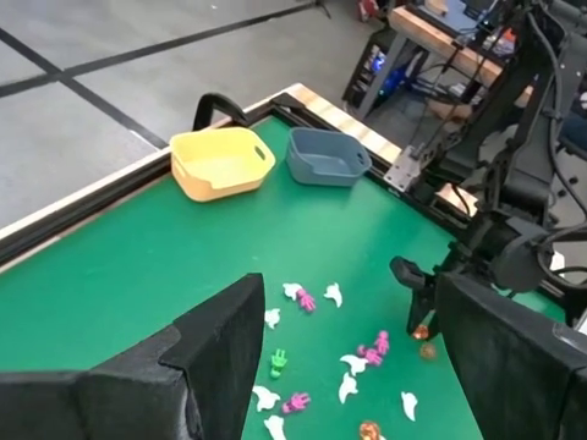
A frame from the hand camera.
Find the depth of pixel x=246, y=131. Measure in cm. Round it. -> Roughly 70cm.
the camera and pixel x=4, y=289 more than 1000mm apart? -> no
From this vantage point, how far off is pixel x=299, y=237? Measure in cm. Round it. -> Somewhere near 65cm.
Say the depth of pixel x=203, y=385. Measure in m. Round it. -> Roughly 0.06m from the viewpoint.
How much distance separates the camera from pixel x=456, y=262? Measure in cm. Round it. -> 52cm or so.
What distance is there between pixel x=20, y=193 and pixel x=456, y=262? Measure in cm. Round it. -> Best guess: 171cm.
